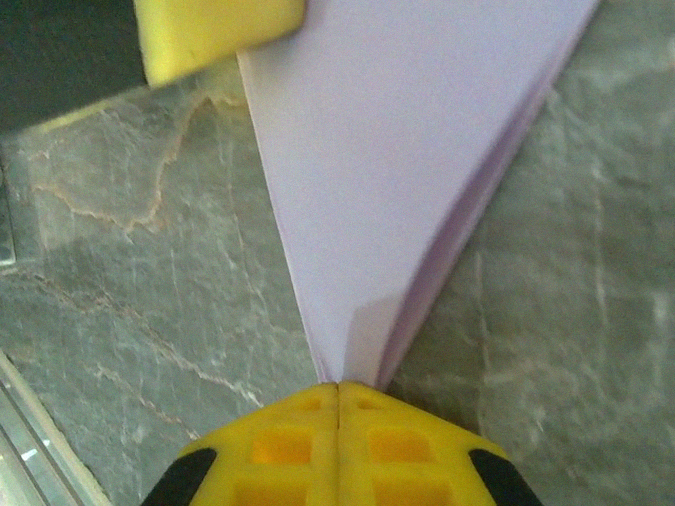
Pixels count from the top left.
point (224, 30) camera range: 0.074m
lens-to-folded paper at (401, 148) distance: 0.079m
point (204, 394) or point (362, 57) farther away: Point (204, 394)
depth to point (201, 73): 0.112m
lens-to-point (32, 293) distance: 0.197m
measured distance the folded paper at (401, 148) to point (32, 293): 0.204m
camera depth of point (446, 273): 0.078m
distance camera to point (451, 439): 0.067m
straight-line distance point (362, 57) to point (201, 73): 0.053m
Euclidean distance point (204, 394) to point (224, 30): 0.101m
